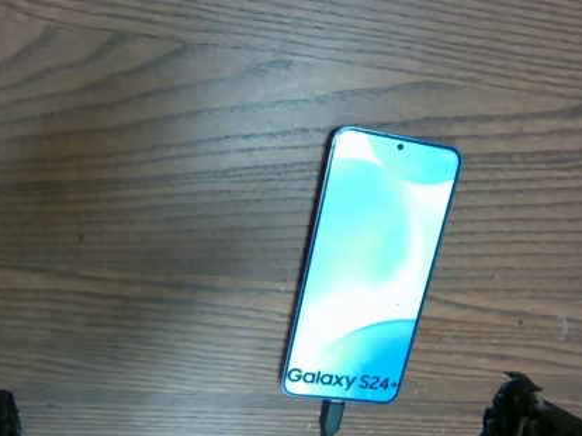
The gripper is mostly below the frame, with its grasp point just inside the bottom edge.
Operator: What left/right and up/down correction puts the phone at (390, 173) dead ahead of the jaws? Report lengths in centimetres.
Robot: 8.0 right, then 0.3 up
